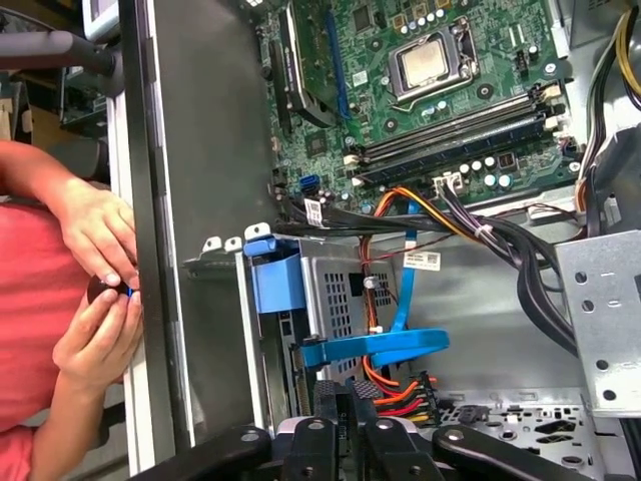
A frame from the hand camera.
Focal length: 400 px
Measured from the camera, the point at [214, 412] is 0.262 m away.
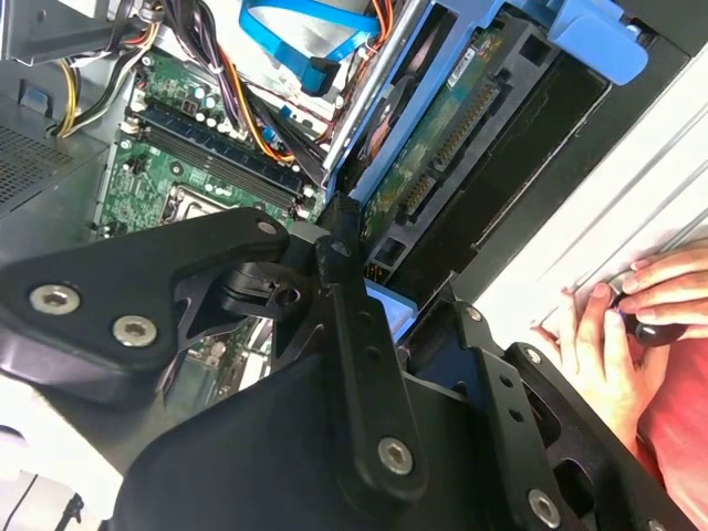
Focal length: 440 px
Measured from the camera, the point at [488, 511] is 0.073 m away.
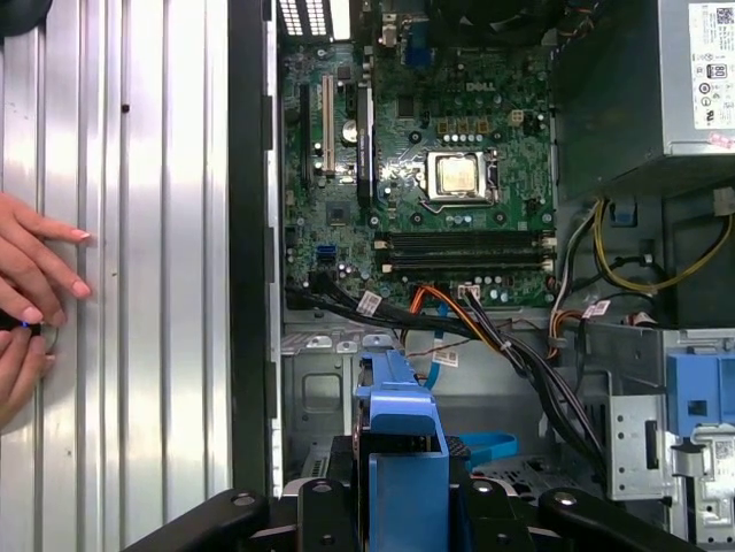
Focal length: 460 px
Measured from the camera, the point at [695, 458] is 0.260 m away.
